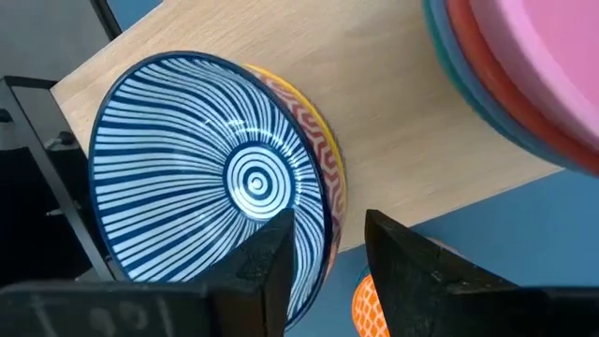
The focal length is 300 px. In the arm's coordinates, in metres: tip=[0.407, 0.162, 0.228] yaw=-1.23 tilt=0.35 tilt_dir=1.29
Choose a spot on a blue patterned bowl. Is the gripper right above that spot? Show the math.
Blue patterned bowl: at (202, 158)
Going straight down, the gripper lands at: (352, 183)
Gap right in the picture ≈ -0.083 m
Gap up in the picture ≈ 0.015 m
Picture right, in the arm's axes = (cos(yaw), sin(yaw)) = (cos(-1.23), sin(-1.23)) = (0.334, -0.942)
Picture up, in the arm's axes = (-sin(yaw), cos(yaw)) = (0.942, 0.334)
Move = gap right × picture right + gap up × picture up = -0.083 × (0.334, -0.942) + 0.015 × (0.942, 0.334) = (-0.014, 0.083) m
Goal = tip + move = (0.407, 0.162) + (-0.014, 0.083) = (0.393, 0.245) m
Distance to move = √((-0.014)² + 0.083²) = 0.084 m
Lined up (within 0.02 m)? 0.084 ≥ 0.02, so no
